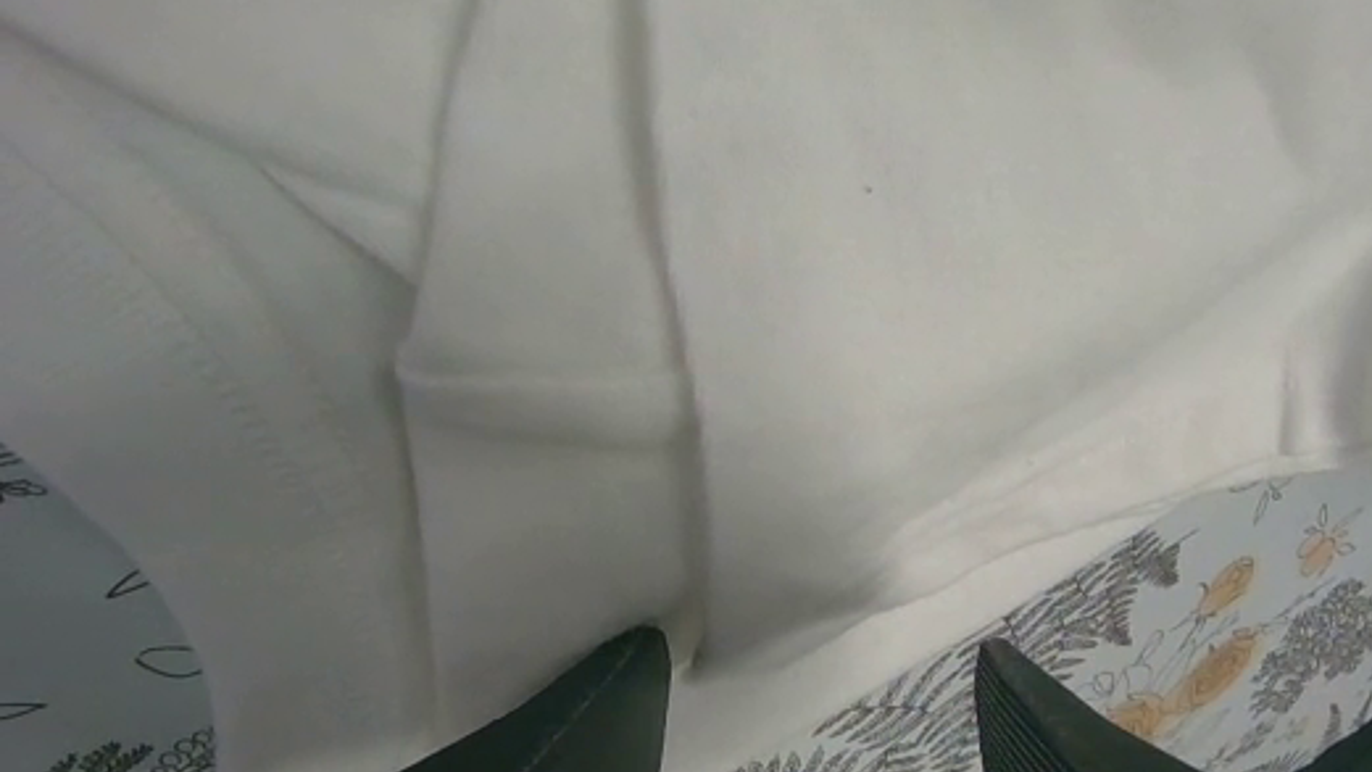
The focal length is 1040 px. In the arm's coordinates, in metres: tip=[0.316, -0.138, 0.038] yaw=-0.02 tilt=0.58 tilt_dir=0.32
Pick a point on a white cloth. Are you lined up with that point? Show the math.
White cloth: at (846, 246)
Spot straight below the gripper: (786, 623)
Error right in the picture: about 0.009 m
Error up in the picture: about 0.057 m
Picture right, in the arm's axes = (cos(yaw), sin(yaw)) = (cos(-0.02), sin(-0.02)) = (1.000, -0.020)
Picture up, in the arm's axes = (-sin(yaw), cos(yaw)) = (0.020, 1.000)
Move = error right * picture right + error up * picture up = 0.009 * (1.000, -0.020) + 0.057 * (0.020, 1.000) = (0.010, 0.057) m
Goal = tip + move = (0.316, -0.138) + (0.010, 0.057) = (0.326, -0.081) m
Length of the move = sqrt(0.010^2 + 0.057^2) = 0.058 m
Lined up (within 0.02 m)? 0.058 >= 0.02, so no
